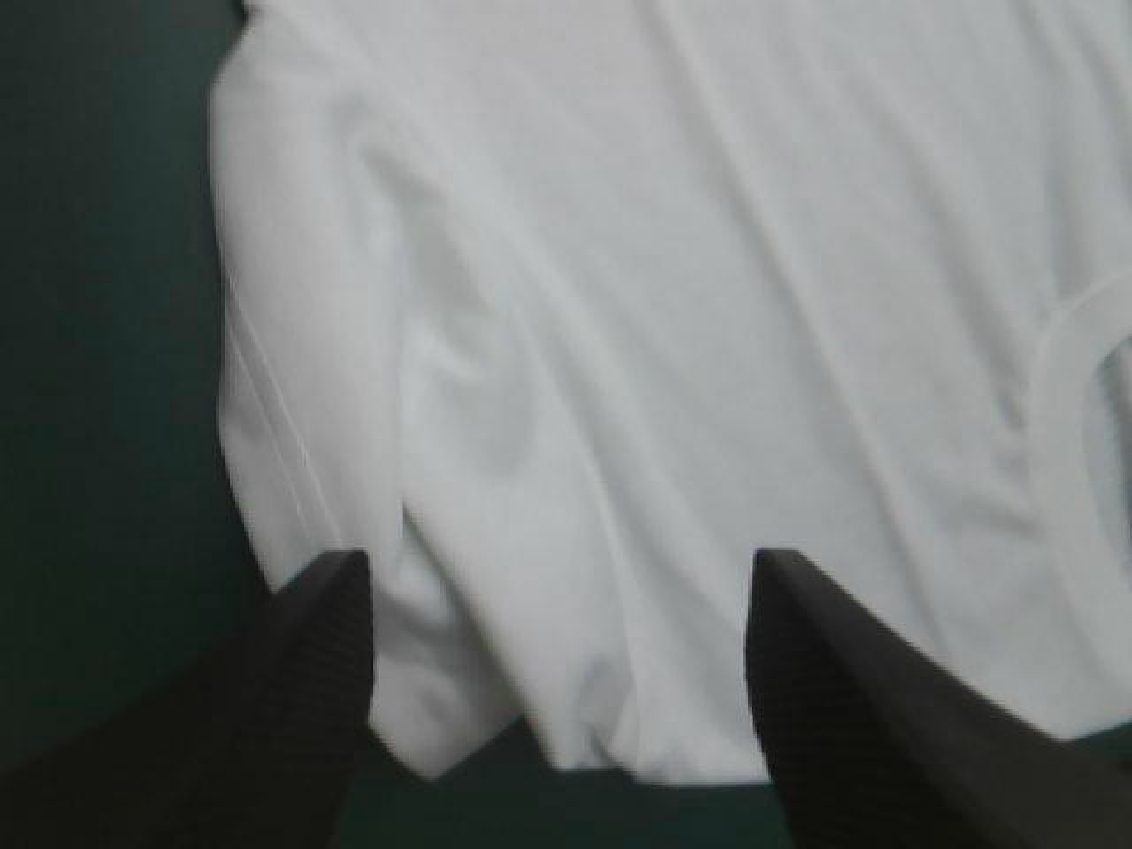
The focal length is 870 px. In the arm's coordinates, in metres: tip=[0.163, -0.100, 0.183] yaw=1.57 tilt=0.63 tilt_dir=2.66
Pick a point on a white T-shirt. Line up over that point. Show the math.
White T-shirt: at (708, 301)
Where the gripper would land: (430, 584)
Gap right in the picture: about 0.085 m
Gap up in the picture: about 0.081 m
Picture right, in the arm's axes = (cos(yaw), sin(yaw)) = (cos(1.57), sin(1.57)) = (0.001, 1.000)
Picture up, in the arm's axes = (-sin(yaw), cos(yaw)) = (-1.000, 0.001)
Move = gap right * picture right + gap up * picture up = 0.085 * (0.001, 1.000) + 0.081 * (-1.000, 0.001) = (-0.081, 0.085) m
Target = tip + move = (0.163, -0.100) + (-0.081, 0.085) = (0.082, -0.015) m
Distance to move = sqrt((-0.081)^2 + 0.085^2) = 0.117 m
Already lined up (within 0.02 m)? 0.117 >= 0.02, so no
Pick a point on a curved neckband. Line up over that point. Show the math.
Curved neckband: at (1044, 444)
Where the gripper would land: (430, 584)
Gap right in the picture: about 0.207 m
Gap up in the picture: about 0.038 m
Picture right, in the arm's axes = (cos(yaw), sin(yaw)) = (cos(1.57), sin(1.57)) = (0.001, 1.000)
Picture up, in the arm's axes = (-sin(yaw), cos(yaw)) = (-1.000, 0.001)
Move = gap right * picture right + gap up * picture up = 0.207 * (0.001, 1.000) + 0.038 * (-1.000, 0.001) = (-0.038, 0.207) m
Target = tip + move = (0.163, -0.100) + (-0.038, 0.207) = (0.125, 0.107) m
Distance to move = sqrt((-0.038)^2 + 0.207^2) = 0.210 m
Already lined up (within 0.02 m)? 0.210 >= 0.02, so no
